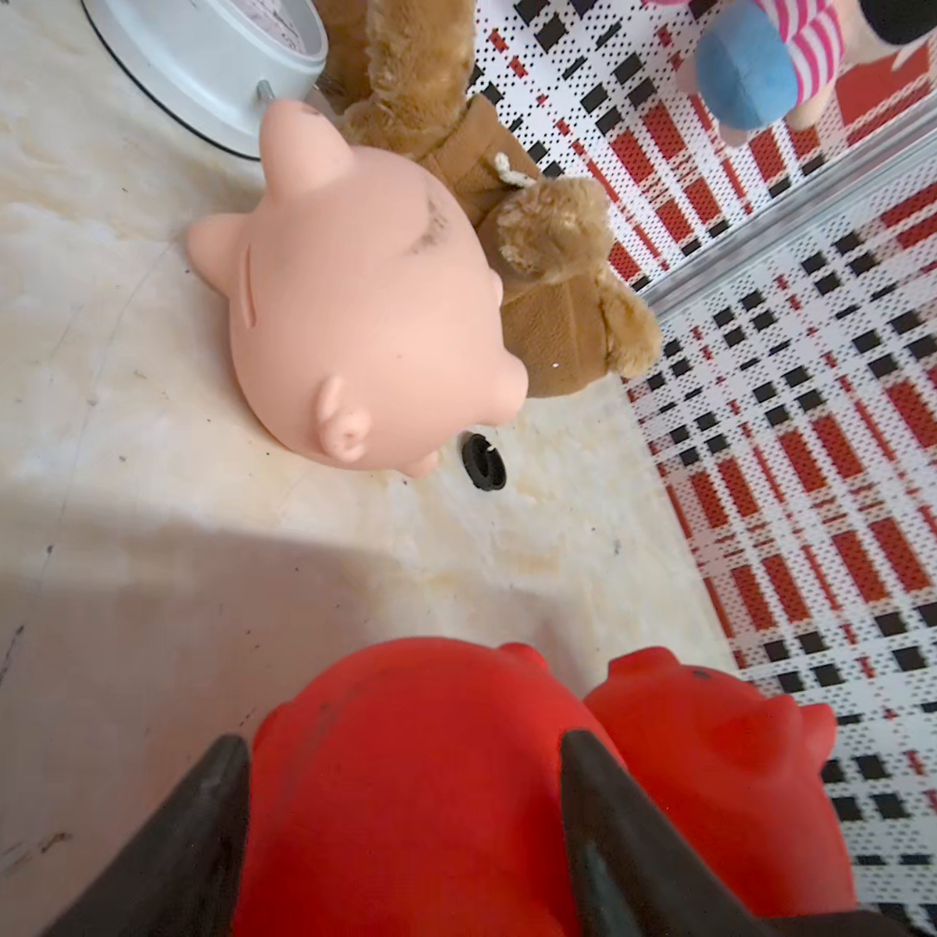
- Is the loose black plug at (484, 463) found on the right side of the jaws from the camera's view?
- yes
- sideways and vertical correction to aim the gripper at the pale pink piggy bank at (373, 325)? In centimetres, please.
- left by 0.8 centimeters / up by 5.0 centimeters
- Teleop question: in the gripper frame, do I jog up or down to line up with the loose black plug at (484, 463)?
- down
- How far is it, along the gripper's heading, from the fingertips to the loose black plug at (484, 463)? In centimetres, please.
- 23.2 centimeters
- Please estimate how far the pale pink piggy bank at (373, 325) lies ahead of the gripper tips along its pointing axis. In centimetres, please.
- 10.0 centimeters
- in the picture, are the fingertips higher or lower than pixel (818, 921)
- higher
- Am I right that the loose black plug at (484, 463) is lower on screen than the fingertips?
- no
